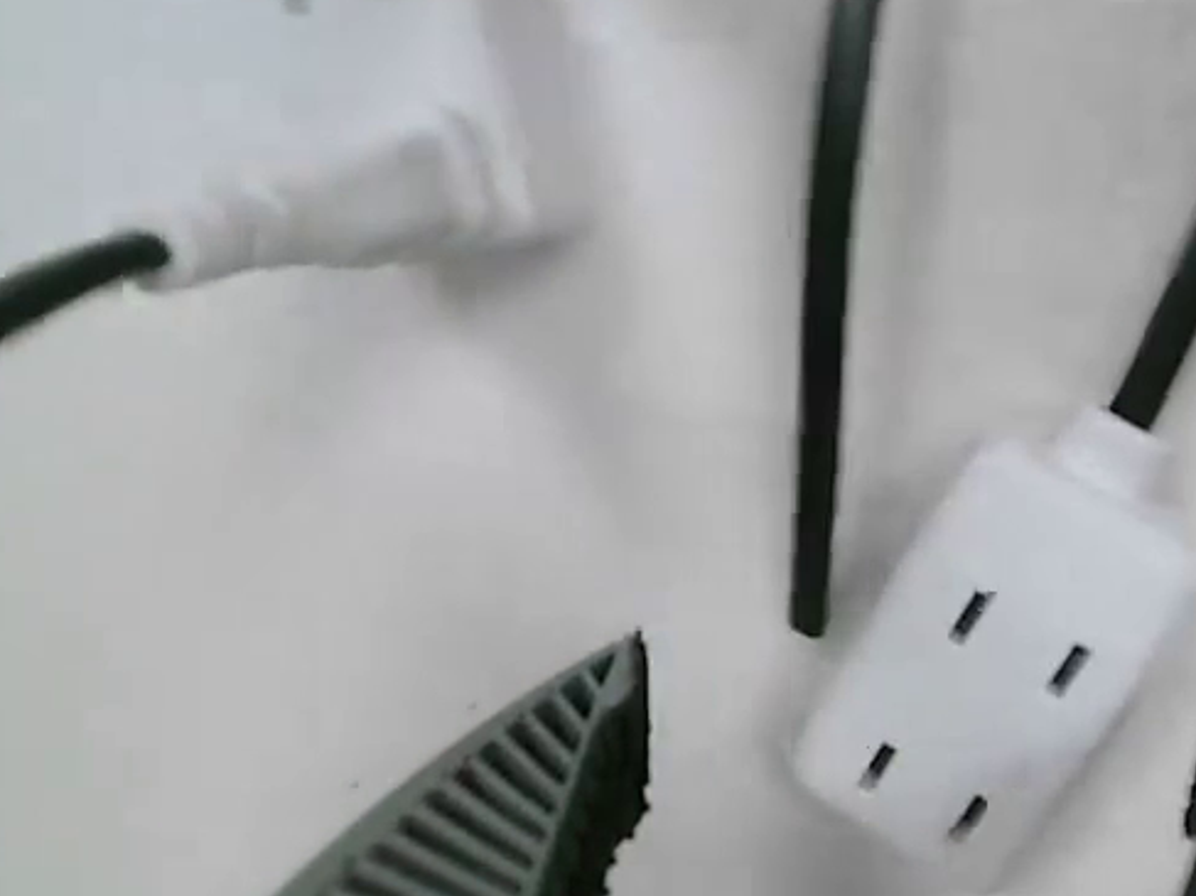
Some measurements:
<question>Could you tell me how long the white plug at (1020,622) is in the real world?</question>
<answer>5.8 centimeters</answer>
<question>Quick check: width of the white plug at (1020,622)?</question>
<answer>2.9 centimeters</answer>
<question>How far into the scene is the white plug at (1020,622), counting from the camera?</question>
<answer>12.7 centimeters</answer>
